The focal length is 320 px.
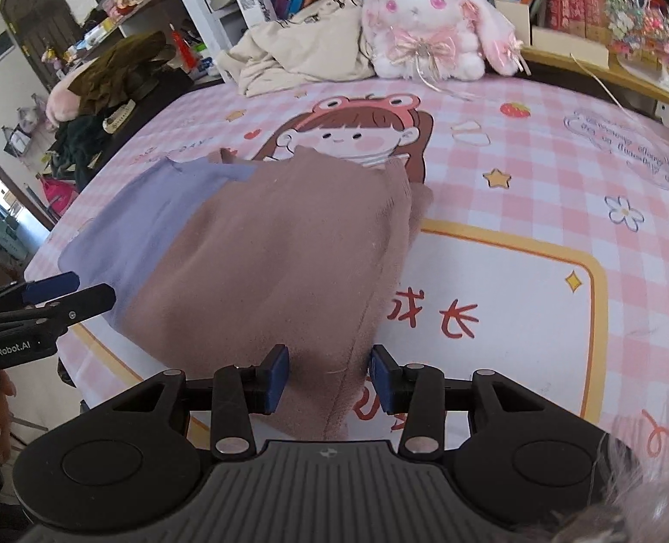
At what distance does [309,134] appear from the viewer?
13.92 inches

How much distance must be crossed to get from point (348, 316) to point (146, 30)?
3.282ft

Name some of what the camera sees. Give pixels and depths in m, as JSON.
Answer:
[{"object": "garment", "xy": [260, 256], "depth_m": 0.201}]

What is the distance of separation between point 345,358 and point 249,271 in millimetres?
86

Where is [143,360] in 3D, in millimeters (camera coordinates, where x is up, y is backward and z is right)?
(-74, -227, -159)

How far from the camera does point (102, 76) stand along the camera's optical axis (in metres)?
0.526

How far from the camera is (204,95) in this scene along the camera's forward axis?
0.591 m

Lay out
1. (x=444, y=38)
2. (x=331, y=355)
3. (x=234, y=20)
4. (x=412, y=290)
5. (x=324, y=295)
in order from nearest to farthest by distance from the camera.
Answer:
(x=331, y=355), (x=324, y=295), (x=412, y=290), (x=444, y=38), (x=234, y=20)

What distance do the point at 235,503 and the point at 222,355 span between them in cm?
13.7

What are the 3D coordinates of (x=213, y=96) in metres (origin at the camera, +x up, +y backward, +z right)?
(0.365, -0.563, -0.249)

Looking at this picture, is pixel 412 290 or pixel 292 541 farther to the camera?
pixel 412 290

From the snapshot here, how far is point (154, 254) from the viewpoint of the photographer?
0.266m

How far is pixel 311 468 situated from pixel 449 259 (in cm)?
18.8

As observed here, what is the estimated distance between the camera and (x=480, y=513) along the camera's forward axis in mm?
37

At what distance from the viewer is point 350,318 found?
160 mm

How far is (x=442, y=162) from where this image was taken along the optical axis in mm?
271

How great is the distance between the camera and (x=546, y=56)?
11.74 inches

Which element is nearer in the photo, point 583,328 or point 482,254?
point 583,328
